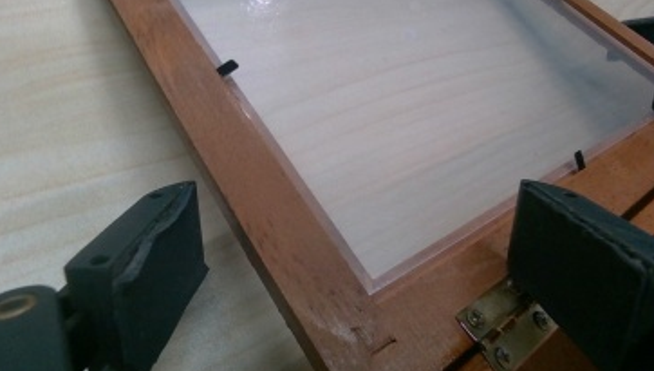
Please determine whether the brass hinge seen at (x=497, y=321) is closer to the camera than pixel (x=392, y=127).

yep

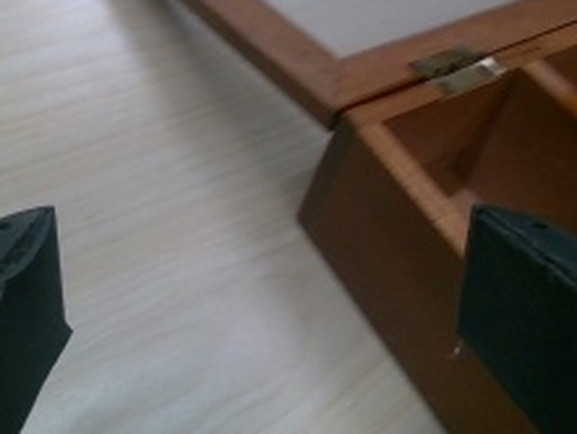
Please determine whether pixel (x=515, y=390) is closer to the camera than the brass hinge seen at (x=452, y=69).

yep

